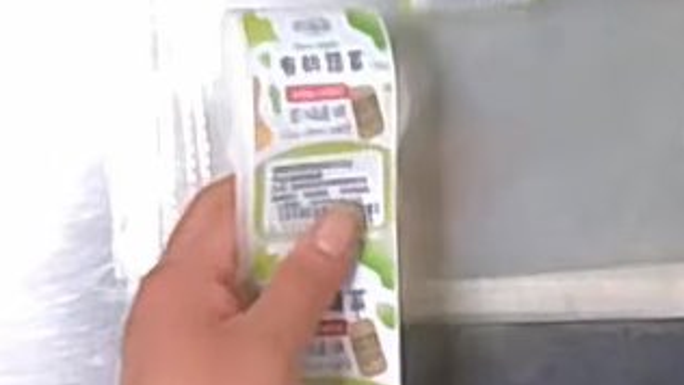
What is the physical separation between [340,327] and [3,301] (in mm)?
153

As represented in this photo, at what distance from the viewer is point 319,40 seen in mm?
474

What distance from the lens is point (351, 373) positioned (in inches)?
19.21

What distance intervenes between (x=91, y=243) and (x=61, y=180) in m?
0.028

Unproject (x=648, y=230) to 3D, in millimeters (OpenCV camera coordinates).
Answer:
(117, 15, 543)

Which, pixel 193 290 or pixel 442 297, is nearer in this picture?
pixel 193 290

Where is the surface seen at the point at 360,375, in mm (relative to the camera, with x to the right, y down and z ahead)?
(6, 63, 489)

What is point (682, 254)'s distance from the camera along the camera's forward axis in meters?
0.538

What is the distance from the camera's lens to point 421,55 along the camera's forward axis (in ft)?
1.771

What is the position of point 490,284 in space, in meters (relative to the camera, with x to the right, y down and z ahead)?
(0.056, 0.035, 0.539)

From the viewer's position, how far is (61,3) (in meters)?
0.537

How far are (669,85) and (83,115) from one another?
22.3 cm

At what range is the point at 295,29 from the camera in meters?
0.472

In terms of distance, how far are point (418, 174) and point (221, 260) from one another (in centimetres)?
11.3

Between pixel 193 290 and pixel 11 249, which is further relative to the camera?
pixel 11 249

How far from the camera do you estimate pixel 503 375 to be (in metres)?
0.550

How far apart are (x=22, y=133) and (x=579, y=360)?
23.2 cm

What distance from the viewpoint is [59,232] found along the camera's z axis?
1.838 feet

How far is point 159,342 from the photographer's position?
0.455 metres

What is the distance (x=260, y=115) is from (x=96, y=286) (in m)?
0.138
